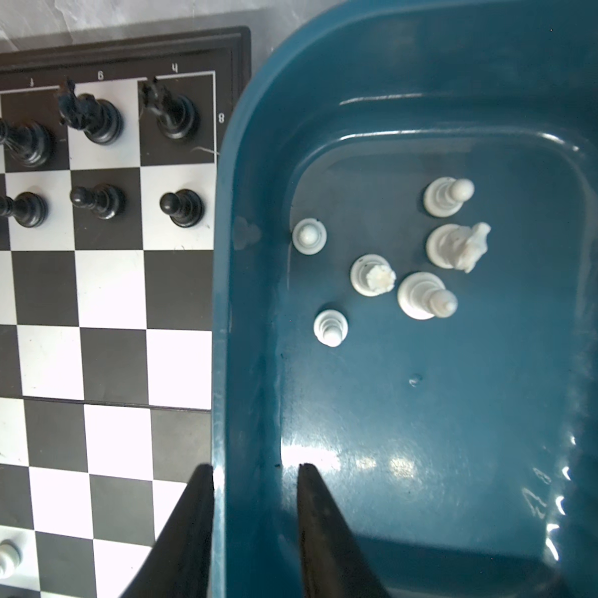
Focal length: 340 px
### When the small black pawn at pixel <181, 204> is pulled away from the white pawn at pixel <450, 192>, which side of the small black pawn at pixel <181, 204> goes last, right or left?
right

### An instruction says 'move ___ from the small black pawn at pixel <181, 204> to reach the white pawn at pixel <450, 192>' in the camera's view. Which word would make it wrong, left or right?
left

